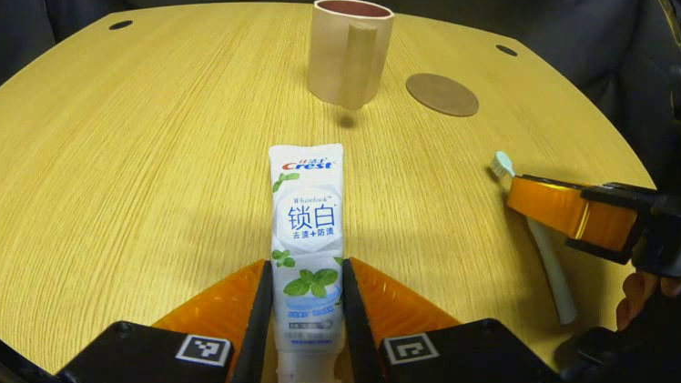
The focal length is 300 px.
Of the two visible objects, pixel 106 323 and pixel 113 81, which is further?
pixel 113 81

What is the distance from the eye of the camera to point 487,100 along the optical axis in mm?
307

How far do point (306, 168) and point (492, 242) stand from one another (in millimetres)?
145

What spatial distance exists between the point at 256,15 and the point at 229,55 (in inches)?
7.34

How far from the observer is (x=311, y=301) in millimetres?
132

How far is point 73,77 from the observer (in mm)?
232

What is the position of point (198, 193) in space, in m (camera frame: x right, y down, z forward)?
(-0.095, 0.004, 0.180)

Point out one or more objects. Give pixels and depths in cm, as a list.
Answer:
- round brown coaster [442, 94]: 29.4 cm
- cup [350, 53]: 19.3 cm
- toothbrush [544, 251]: 17.2 cm
- toothpaste tube [307, 242]: 14.3 cm

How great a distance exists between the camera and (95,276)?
0.126 m

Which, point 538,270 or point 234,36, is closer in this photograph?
point 538,270

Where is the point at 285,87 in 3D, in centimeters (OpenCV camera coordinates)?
(-5.3, -11.5, 26.5)

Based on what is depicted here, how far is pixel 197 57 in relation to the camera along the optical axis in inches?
11.24

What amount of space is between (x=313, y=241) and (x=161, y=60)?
1.052ft

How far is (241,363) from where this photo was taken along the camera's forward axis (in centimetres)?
6.9

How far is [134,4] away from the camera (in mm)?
399

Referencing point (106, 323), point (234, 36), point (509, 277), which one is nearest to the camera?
point (106, 323)

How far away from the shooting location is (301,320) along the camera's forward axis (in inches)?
5.04

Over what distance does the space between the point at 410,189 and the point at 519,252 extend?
104mm
